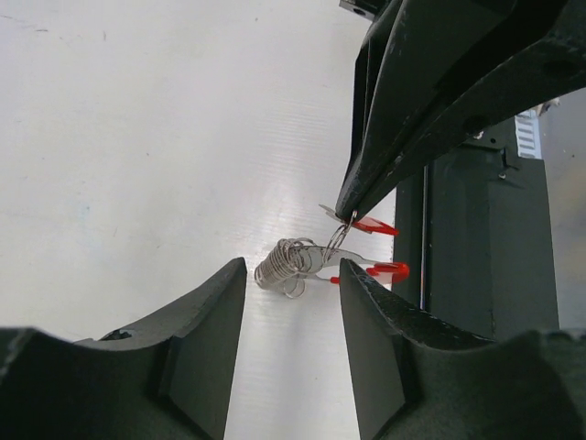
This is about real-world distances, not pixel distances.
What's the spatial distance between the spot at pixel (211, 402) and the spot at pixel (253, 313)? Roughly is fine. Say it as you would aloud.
two hundred thirty-eight millimetres

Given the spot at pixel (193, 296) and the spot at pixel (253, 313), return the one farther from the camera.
the spot at pixel (253, 313)

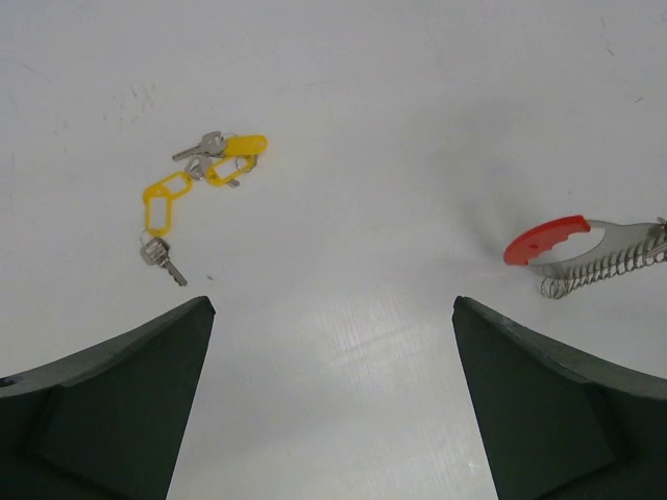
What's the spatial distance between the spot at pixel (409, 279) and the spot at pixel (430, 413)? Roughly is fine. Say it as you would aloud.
one hundred twenty-four millimetres

